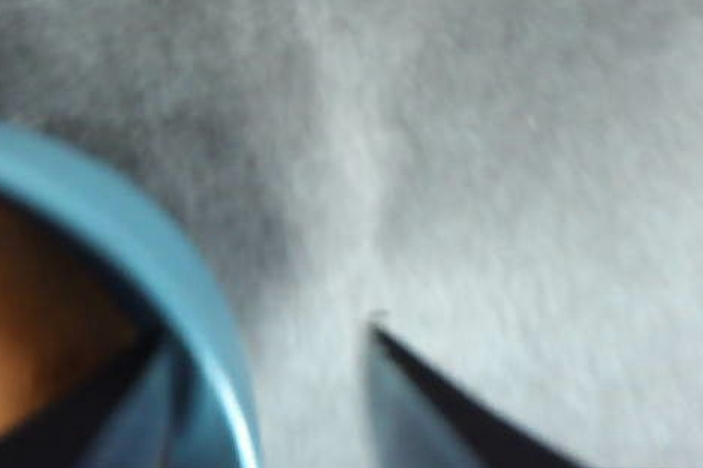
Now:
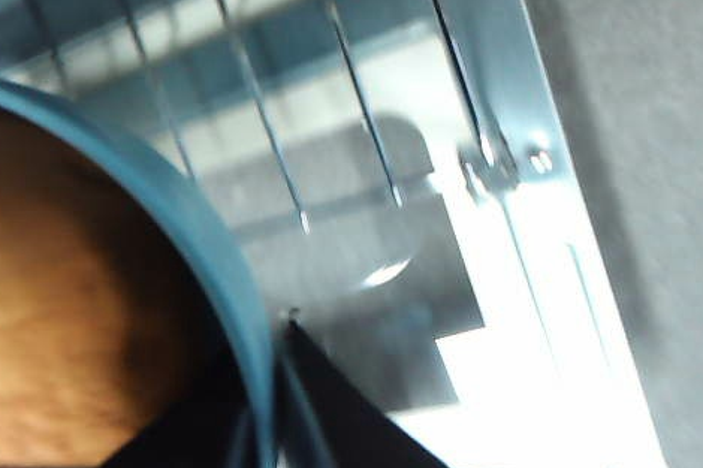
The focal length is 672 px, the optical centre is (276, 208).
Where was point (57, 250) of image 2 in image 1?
moved
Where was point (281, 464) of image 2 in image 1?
moved
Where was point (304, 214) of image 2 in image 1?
out of view
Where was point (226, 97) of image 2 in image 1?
out of view
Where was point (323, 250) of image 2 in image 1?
out of view
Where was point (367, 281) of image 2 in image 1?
out of view
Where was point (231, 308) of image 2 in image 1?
moved
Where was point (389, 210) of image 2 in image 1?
out of view
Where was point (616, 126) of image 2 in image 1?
out of view
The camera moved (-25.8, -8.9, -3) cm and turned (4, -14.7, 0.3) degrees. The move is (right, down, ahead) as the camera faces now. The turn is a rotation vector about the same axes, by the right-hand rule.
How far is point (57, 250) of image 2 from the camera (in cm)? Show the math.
In image 1: it moved, so can't triangulate
Depth: about 9.8 cm
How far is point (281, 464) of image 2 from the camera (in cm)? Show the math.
In image 1: it moved, so can't triangulate
Depth: about 11.4 cm
